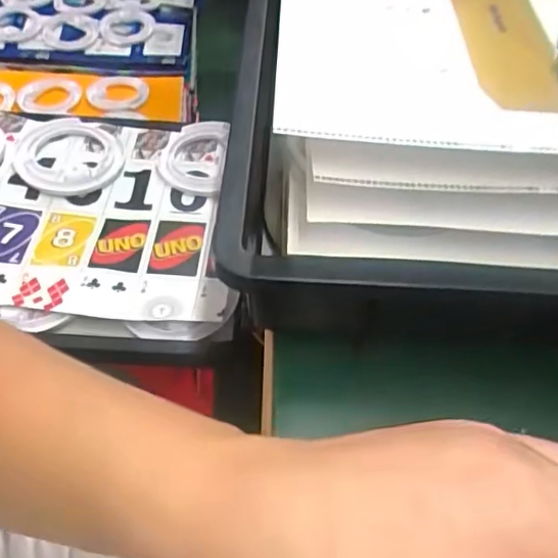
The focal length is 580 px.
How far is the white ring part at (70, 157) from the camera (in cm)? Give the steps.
Edge pixels: (11, 158), (124, 158)
Real size ≈ 14.7 cm
Apparent size = 124 - 11 = 113 px
Depth = focal length × real size / apparent size = 580 × 14.7 / 113 = 75.5 cm
